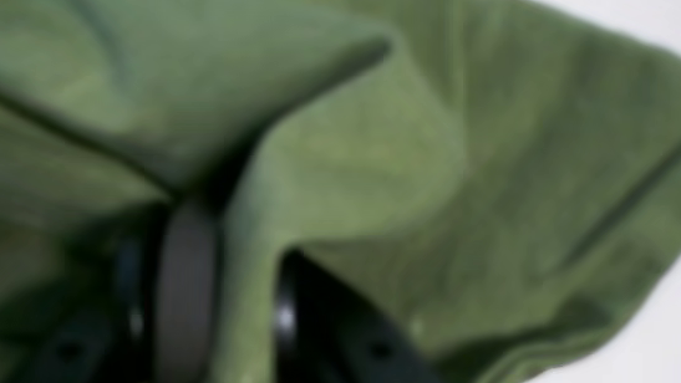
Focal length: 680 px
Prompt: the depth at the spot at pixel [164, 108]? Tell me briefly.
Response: The distance from the camera to the spot at pixel [164, 108] is 11.3 cm.

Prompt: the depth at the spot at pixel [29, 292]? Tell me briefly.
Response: The distance from the camera to the spot at pixel [29, 292] is 10.8 cm.

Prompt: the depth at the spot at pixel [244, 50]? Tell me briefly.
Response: The distance from the camera to the spot at pixel [244, 50] is 11.6 cm.

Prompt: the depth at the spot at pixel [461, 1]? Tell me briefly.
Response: The distance from the camera to the spot at pixel [461, 1] is 14.4 cm.

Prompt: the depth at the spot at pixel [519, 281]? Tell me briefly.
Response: The distance from the camera to the spot at pixel [519, 281] is 14.7 cm.

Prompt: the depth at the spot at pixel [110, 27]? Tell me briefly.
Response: The distance from the camera to the spot at pixel [110, 27] is 11.1 cm.

